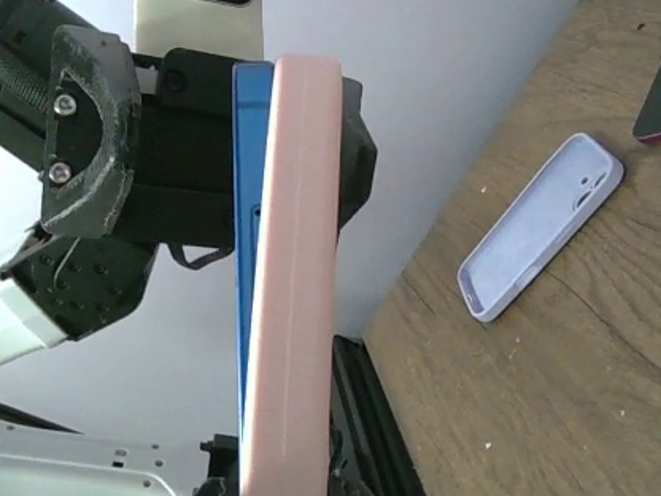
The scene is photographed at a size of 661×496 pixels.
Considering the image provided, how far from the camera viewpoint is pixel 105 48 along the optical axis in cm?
17.9

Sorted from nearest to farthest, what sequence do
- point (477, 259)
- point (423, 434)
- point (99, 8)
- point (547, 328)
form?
1. point (547, 328)
2. point (423, 434)
3. point (477, 259)
4. point (99, 8)

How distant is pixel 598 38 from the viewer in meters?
0.55

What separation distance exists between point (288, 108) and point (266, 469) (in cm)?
5.6

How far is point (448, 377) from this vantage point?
20.20 inches

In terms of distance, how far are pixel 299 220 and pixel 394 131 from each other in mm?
625

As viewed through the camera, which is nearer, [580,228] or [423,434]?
[580,228]

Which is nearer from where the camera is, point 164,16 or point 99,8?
point 164,16

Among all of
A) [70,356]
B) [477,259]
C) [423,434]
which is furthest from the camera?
[70,356]

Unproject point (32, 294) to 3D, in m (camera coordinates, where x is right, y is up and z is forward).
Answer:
(-0.152, -0.024, 0.302)

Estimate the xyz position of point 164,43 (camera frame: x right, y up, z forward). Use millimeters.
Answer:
(-60, 74, 224)

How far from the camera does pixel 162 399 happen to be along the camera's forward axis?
787 mm

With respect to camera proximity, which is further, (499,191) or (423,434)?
(499,191)

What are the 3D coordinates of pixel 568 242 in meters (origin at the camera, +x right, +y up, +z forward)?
(0.169, 0.003, 0.462)

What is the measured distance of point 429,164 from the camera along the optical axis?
71.9 centimetres

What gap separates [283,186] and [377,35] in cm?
60.7

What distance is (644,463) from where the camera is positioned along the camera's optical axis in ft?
1.06

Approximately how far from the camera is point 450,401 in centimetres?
49.6

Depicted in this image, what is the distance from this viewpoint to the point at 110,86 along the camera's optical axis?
16.0cm

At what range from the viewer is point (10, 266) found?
30.1cm

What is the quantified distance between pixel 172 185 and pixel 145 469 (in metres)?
0.29

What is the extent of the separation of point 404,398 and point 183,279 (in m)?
0.31

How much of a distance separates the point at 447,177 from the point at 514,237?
0.743ft
